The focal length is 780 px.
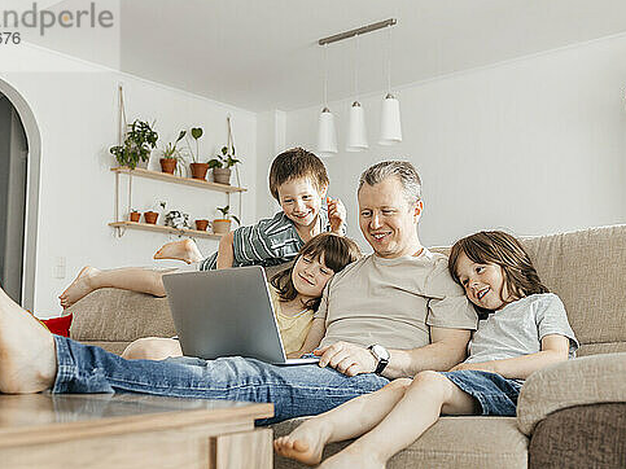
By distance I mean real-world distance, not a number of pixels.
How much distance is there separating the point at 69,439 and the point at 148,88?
505 centimetres

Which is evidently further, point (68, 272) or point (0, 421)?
point (68, 272)

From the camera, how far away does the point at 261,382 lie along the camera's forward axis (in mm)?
1503

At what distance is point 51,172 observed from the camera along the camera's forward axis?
5.00 metres

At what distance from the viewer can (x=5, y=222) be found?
206 inches

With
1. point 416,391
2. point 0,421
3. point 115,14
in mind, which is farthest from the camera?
point 115,14

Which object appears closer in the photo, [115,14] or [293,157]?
[293,157]

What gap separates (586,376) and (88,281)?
89.1 inches

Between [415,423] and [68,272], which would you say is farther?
[68,272]

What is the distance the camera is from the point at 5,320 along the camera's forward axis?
3.83 ft

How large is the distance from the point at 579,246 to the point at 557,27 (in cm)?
313

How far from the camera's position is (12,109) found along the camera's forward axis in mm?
5280

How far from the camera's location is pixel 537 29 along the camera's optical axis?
469 centimetres

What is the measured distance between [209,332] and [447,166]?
3.90 meters

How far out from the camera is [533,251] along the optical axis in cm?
202

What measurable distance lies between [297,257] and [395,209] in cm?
52

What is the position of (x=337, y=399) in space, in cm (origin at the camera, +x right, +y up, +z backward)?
(5, -35, -162)

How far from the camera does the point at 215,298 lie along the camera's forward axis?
5.93ft

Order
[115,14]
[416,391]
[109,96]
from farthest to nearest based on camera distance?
[109,96], [115,14], [416,391]

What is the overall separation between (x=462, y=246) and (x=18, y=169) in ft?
13.2

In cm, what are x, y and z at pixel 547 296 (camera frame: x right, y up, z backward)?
(55, -15, -183)

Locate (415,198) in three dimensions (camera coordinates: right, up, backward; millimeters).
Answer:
(280, 98, -2123)

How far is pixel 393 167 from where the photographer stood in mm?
2106
